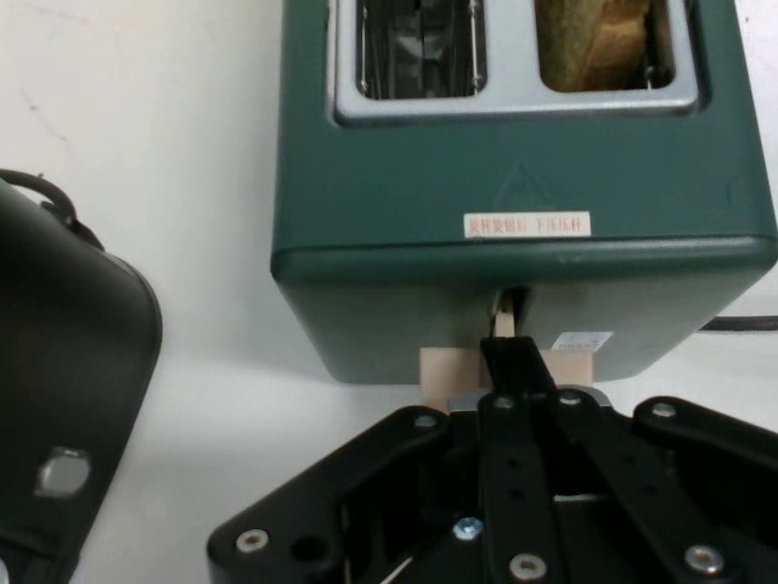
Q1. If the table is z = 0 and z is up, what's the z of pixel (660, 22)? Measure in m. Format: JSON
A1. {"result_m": 0.156}

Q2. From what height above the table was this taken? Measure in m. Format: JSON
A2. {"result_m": 0.325}

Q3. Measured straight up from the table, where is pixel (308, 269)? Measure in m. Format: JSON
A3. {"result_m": 0.156}

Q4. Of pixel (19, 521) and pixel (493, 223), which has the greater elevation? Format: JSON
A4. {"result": "pixel (493, 223)"}

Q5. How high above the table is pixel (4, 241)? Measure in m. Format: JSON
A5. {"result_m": 0.122}

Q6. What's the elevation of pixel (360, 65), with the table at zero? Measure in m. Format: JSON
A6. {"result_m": 0.159}

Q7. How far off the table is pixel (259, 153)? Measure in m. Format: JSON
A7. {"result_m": 0.000}

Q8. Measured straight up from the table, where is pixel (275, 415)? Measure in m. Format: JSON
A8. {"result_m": 0.000}

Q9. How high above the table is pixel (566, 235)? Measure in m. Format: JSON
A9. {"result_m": 0.160}

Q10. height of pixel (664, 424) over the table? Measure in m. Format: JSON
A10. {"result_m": 0.179}

